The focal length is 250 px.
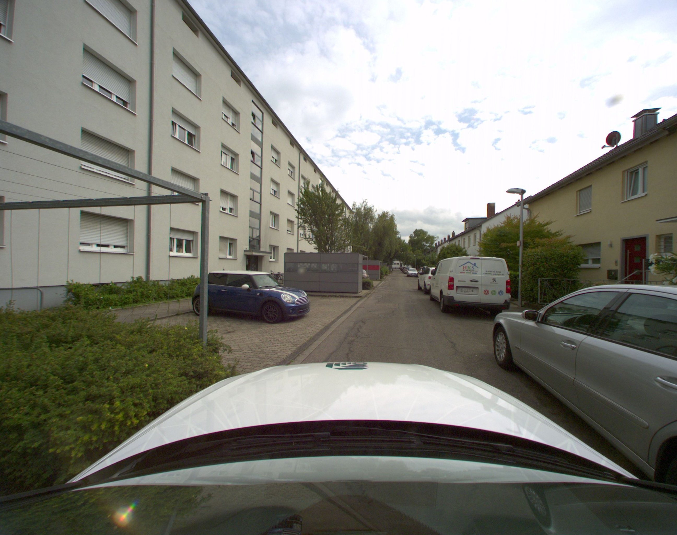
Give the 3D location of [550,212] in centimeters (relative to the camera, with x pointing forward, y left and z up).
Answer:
(1472, -1207, 306)

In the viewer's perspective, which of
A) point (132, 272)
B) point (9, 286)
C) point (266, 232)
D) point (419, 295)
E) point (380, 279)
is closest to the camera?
point (9, 286)

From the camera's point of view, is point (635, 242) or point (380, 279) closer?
point (635, 242)

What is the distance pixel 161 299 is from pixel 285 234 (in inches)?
585

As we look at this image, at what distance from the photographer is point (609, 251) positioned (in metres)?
10.6

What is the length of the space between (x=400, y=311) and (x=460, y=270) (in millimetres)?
2333

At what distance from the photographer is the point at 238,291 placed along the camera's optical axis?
7525 millimetres

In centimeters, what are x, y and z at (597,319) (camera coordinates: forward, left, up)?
(219, -220, -46)

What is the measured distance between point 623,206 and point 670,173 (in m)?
1.90

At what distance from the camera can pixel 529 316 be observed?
9.89 feet

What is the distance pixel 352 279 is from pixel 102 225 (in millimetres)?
10998

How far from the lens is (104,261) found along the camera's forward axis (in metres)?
9.28

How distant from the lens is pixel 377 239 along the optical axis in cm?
4363

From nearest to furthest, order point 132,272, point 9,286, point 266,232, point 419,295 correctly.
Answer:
point 9,286 → point 132,272 → point 419,295 → point 266,232

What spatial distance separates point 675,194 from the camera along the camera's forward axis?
8.05m

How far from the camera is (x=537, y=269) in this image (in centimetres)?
888

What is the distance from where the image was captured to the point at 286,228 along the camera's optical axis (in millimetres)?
24216

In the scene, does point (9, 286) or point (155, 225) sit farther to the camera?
point (155, 225)

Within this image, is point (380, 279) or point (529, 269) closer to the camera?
point (529, 269)

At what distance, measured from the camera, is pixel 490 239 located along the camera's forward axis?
13.4m

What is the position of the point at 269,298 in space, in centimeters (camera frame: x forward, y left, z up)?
(723, 209, -91)

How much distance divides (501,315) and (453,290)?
392cm

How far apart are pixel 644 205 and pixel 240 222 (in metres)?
19.6
